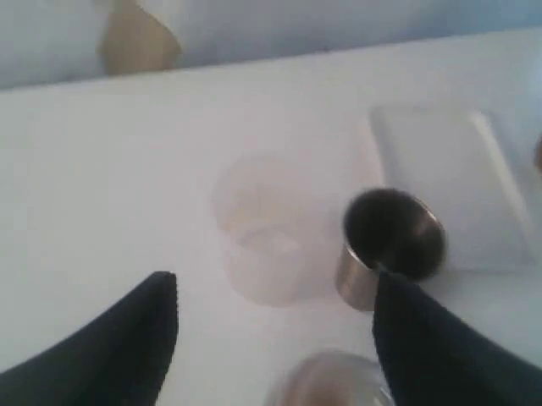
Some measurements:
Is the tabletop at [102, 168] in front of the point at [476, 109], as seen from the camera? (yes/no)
Yes.
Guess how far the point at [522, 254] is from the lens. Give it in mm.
I'd estimate 507 millimetres.
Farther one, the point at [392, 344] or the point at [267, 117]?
The point at [267, 117] is further away.
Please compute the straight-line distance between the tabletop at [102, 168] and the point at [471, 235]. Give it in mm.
~470 millimetres
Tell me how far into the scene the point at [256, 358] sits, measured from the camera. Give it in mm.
426 millimetres, roughly.
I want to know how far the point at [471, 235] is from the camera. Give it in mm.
It's 517 millimetres away.
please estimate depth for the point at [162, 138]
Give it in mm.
Looks like 571 millimetres.
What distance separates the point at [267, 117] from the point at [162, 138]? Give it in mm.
Just about 152 millimetres.
